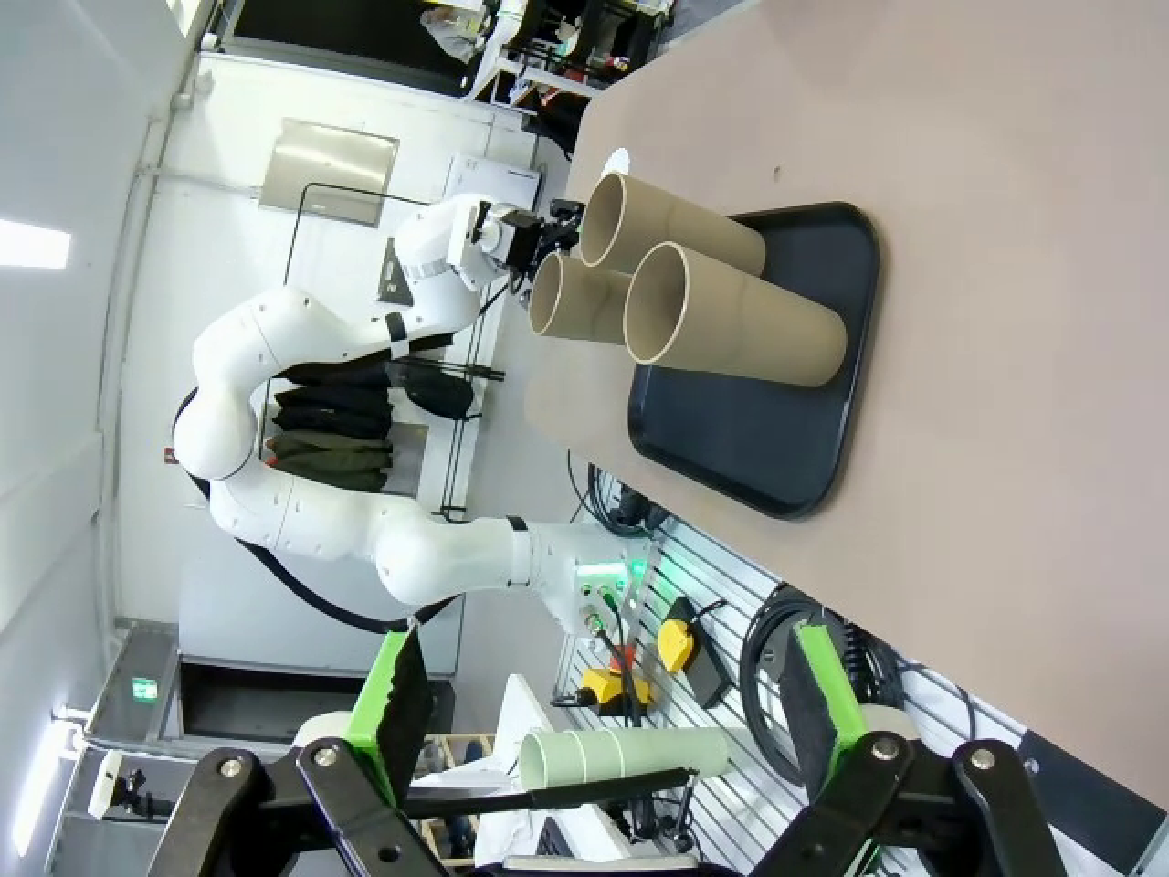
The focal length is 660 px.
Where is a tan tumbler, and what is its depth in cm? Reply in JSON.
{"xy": [700, 315], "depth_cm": 41.2}
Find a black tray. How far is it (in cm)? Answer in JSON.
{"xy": [760, 443], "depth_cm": 57.1}
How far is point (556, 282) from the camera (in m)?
0.653
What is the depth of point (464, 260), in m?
0.796
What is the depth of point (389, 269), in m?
4.022
